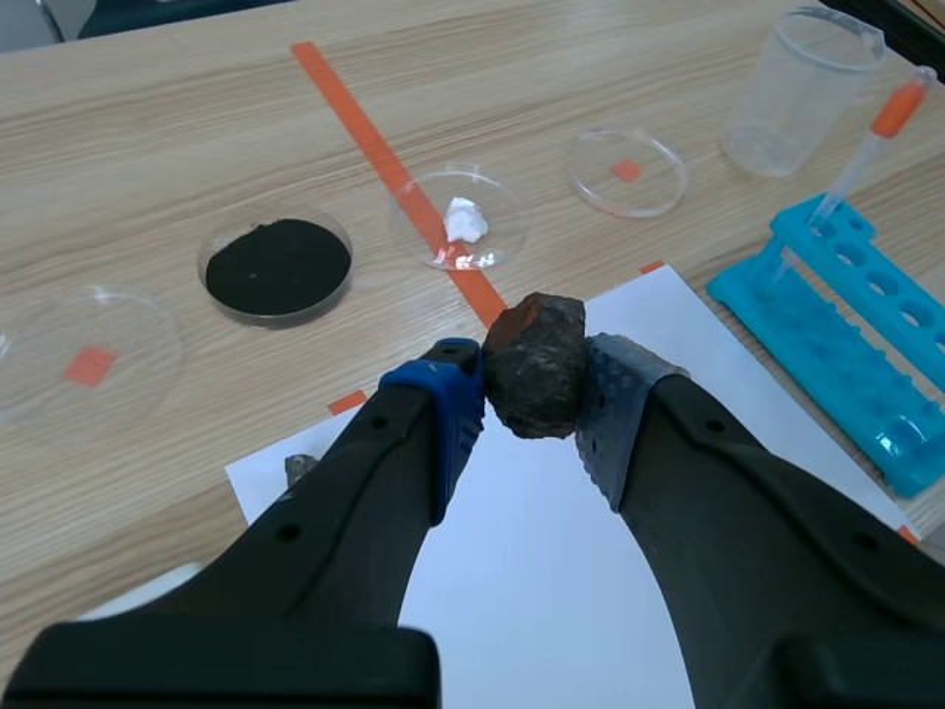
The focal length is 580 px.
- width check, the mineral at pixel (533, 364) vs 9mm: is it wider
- Yes
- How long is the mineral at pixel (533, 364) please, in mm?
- I'd say 34mm.
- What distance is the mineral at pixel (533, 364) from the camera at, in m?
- 0.126m or so.
